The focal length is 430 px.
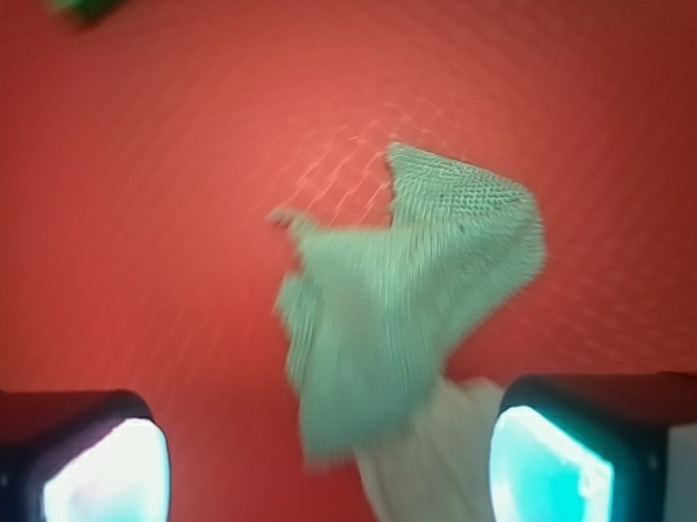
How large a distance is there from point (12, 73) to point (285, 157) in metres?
0.129

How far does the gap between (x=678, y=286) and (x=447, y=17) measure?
14.7 cm

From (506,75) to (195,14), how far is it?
0.424 ft

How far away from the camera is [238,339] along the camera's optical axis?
0.172 metres

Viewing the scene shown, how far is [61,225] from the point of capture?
16.8 centimetres

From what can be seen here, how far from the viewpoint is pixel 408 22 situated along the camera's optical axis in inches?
6.83

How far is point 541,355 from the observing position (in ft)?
0.583

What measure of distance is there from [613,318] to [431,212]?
3.50 inches

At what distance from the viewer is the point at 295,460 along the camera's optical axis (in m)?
0.174

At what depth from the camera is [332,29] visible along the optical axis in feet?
0.565

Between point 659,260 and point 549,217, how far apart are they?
0.052 metres

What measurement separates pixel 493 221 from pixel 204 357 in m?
0.126

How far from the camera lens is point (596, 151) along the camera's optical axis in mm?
177

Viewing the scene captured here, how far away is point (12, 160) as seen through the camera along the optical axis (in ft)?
0.548

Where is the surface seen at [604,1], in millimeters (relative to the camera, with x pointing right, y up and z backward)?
(107, 107, -175)

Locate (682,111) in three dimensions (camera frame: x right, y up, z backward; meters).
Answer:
(0.140, 0.063, -0.178)

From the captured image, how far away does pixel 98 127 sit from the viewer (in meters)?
0.168

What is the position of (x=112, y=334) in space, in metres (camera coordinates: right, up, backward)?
(-0.098, -0.031, -0.169)
